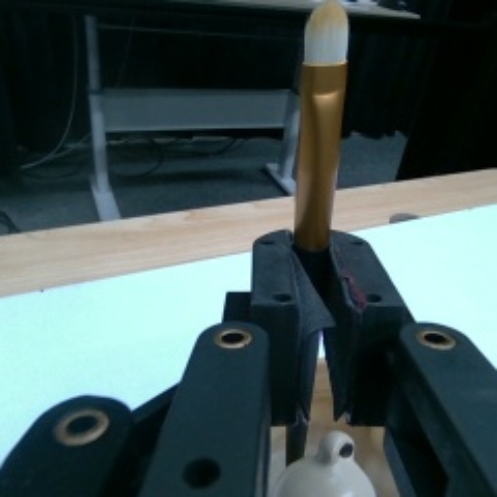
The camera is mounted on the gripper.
### Give me the longest visible dimension of the gold ferrule at (322, 83). Round it. Say it as you would aloud.
four centimetres

